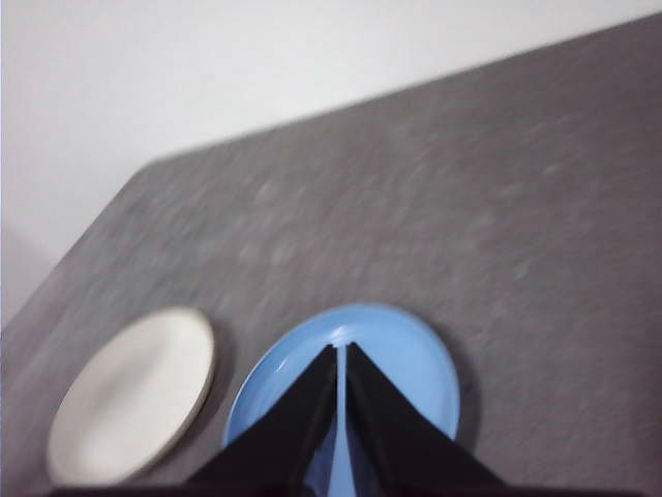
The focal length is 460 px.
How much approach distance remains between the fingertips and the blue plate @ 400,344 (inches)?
9.3
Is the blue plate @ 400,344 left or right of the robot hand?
right
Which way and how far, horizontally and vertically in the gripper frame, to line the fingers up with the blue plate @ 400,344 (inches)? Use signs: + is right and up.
[2.0, -5.9]
